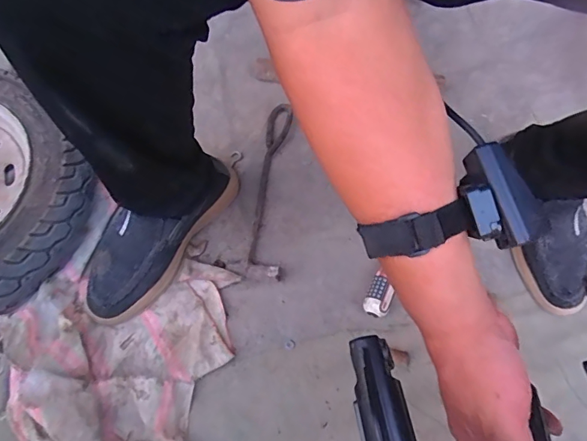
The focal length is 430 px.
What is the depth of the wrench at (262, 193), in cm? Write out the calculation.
Edge pixels: (275, 107), (262, 278)
Real span across the line of sight ≈ 26.1 cm
Apparent span = √((275 - 262)² + (278 - 107)²) = 171 px
Distance from the camera = focal length × real span / apparent span = 430 × 26.1 / 171 = 65.6 cm
